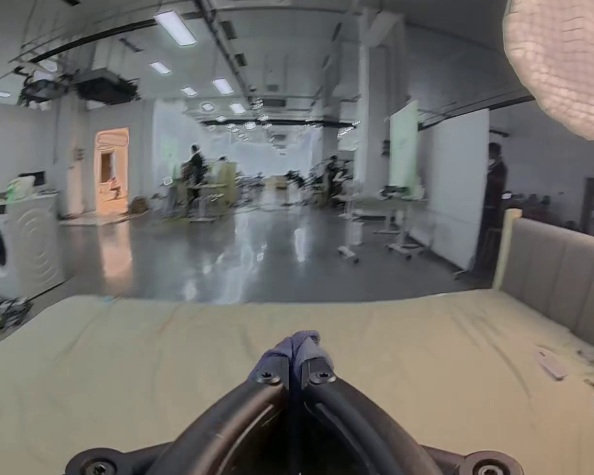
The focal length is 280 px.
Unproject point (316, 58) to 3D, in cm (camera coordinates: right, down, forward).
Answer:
(52.6, -480.6, 641.6)

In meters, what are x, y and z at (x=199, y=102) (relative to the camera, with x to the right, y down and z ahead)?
(-2.683, -3.710, 6.750)

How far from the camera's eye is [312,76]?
22.227 ft

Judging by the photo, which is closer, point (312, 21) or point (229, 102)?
point (312, 21)

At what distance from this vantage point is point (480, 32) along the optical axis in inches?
173.06

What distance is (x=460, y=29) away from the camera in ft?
15.076

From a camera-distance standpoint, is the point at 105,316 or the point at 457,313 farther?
the point at 457,313

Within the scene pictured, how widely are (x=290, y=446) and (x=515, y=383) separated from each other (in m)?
0.790

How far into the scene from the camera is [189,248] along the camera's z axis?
3.637 meters

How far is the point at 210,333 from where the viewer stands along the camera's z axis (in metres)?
0.809

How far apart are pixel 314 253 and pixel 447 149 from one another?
2.194 metres

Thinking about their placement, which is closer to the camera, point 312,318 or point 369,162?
point 312,318

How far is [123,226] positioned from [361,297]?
4857mm

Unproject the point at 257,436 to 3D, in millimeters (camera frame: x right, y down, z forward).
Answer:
(-11, 57, 65)

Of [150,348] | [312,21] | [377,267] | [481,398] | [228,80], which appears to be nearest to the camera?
[481,398]

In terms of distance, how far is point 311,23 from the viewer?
5351 millimetres

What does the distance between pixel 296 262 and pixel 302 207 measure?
3.872 metres

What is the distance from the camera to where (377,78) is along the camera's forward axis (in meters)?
5.302

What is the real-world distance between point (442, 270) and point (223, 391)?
2974 millimetres

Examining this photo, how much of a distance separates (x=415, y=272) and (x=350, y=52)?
19.516 feet

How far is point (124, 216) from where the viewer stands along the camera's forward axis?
18.544 ft

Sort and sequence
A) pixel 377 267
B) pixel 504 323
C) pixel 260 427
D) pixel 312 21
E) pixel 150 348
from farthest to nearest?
pixel 312 21 > pixel 377 267 > pixel 504 323 > pixel 150 348 > pixel 260 427

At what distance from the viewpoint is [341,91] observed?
6.558m
